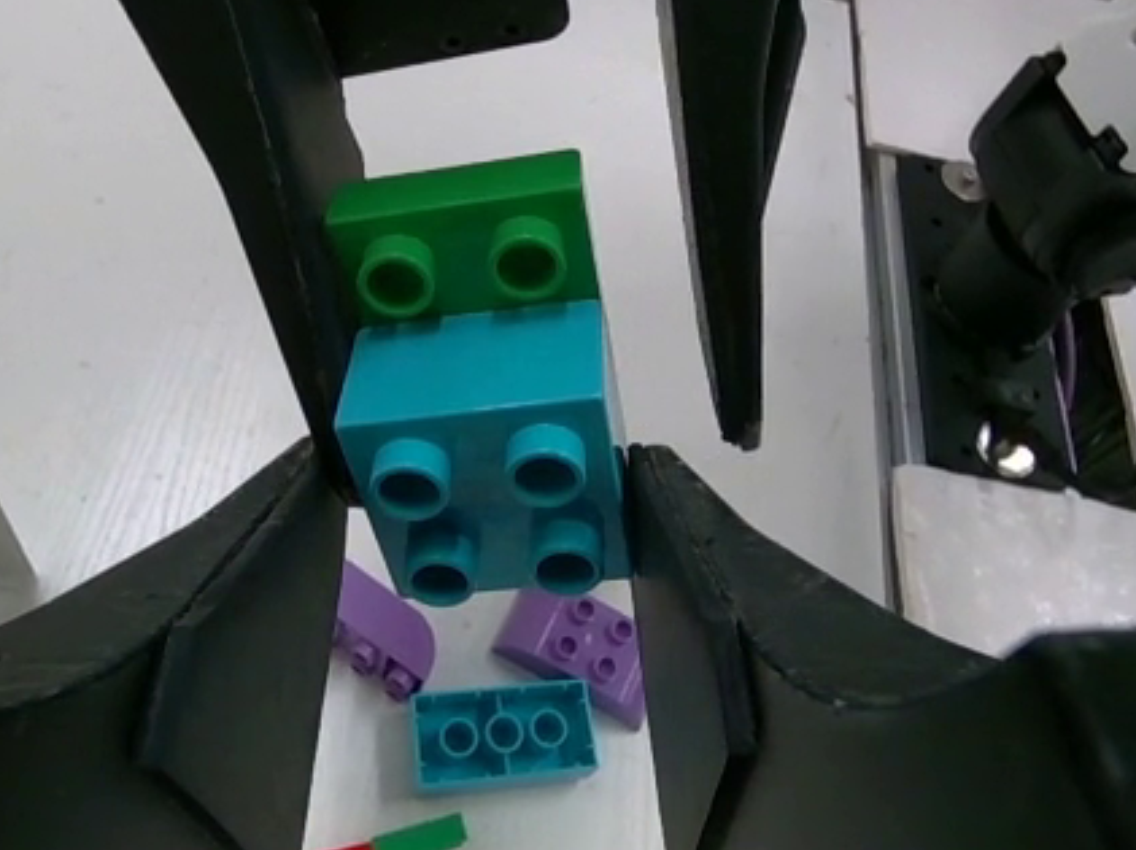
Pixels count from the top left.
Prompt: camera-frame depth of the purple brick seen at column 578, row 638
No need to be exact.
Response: Somewhere near 394 millimetres.

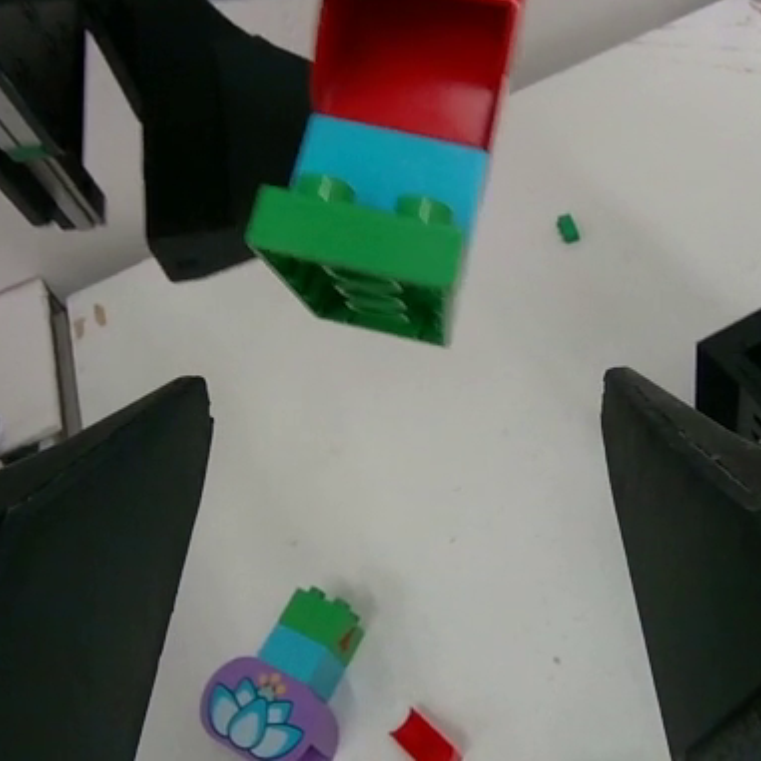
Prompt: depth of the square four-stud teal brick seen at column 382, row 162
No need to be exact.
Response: Somewhere near 134 millimetres.

